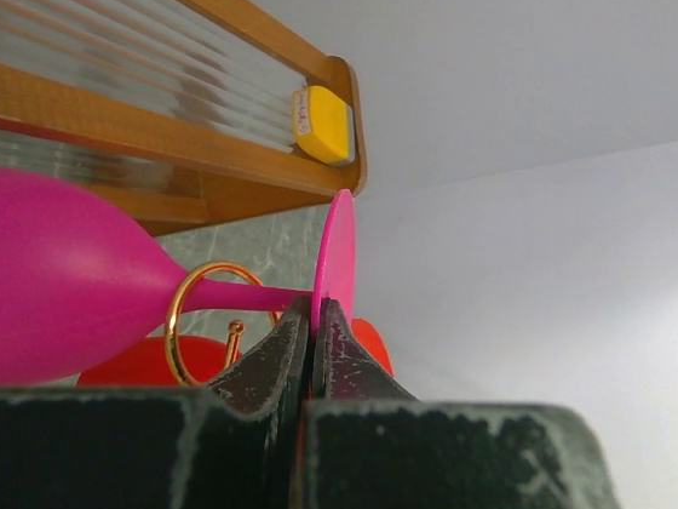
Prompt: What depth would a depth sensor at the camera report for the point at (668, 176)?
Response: Approximately 78.0 cm.

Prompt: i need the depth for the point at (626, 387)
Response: The point at (626, 387) sits about 75.1 cm away.

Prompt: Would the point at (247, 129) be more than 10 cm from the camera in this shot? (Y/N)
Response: Y

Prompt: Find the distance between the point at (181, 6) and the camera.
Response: 23.8 cm from the camera.

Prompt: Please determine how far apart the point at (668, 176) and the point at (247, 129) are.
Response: approx 79.3 cm

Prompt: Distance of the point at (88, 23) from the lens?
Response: Around 19.6 cm.

